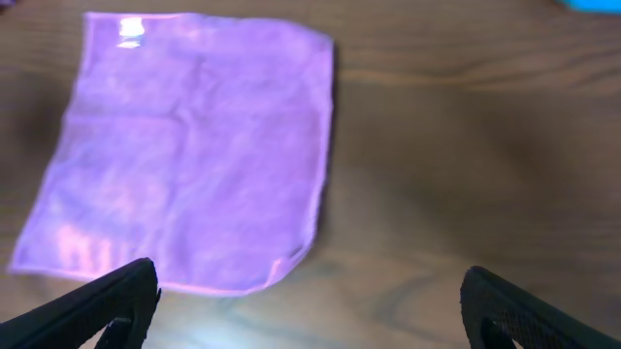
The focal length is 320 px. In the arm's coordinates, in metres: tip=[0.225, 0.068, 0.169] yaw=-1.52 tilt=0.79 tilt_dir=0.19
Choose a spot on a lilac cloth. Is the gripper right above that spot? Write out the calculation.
Lilac cloth: at (184, 178)
Where the gripper would land: (336, 288)
Gap right in the picture ≈ -0.145 m
Gap up in the picture ≈ 0.098 m
Picture right, in the arm's axes = (cos(yaw), sin(yaw)) = (cos(-1.52), sin(-1.52)) = (0.051, -0.999)
Picture up, in the arm's axes = (-sin(yaw), cos(yaw)) = (0.999, 0.051)
Move = gap right × picture right + gap up × picture up = -0.145 × (0.051, -0.999) + 0.098 × (0.999, 0.051) = (0.091, 0.150) m
Target = tip + move = (0.225, 0.068) + (0.091, 0.150) = (0.316, 0.218) m
Distance to move = √(0.091² + 0.150²) = 0.175 m
Lined up (within 0.02 m)? 0.175 ≥ 0.02, so no
